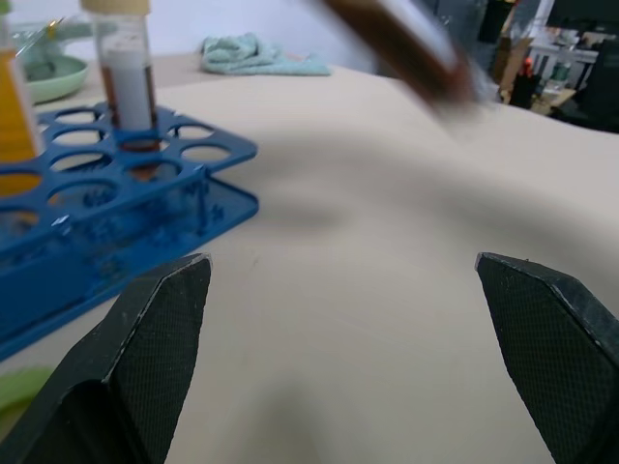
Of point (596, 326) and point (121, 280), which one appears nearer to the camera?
point (596, 326)

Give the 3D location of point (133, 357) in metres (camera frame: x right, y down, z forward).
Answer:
(-0.028, 0.019, 0.060)

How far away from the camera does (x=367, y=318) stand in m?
0.170

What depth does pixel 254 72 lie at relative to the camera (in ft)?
1.994

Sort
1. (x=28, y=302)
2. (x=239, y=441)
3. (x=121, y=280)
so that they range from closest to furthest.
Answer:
(x=239, y=441) → (x=28, y=302) → (x=121, y=280)

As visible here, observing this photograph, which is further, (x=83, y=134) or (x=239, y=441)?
(x=83, y=134)

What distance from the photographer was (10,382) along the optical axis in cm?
10.4

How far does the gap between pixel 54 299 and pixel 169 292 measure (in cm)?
10.6

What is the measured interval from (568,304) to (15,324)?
175mm

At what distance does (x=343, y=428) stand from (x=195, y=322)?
6.9 centimetres

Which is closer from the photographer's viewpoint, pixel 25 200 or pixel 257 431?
pixel 257 431

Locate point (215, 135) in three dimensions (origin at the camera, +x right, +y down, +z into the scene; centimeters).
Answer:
(-5.9, -6.3, 23.5)

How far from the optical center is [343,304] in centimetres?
17.6

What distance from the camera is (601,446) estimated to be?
6.1 centimetres

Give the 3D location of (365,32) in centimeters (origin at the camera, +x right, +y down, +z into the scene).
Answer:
(2.4, -8.8, 16.2)

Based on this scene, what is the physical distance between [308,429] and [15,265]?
0.389ft

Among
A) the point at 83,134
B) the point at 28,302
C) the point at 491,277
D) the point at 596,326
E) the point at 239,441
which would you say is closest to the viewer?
the point at 596,326

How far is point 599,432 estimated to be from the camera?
61 mm

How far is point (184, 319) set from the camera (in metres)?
0.082

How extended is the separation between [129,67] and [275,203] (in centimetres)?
11.6

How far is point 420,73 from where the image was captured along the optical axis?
0.539ft

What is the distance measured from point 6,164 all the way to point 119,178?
5.6 cm

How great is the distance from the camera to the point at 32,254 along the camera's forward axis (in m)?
0.140
